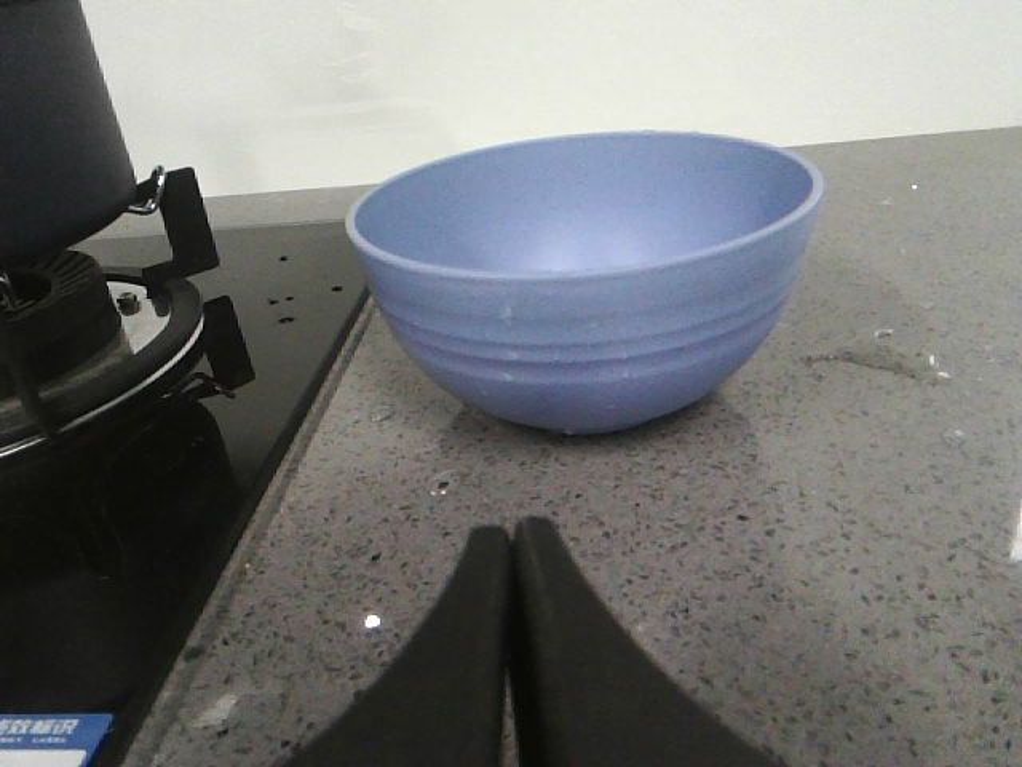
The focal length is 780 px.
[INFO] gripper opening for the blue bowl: 12 cm
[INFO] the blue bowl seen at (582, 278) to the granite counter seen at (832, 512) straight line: 10 cm
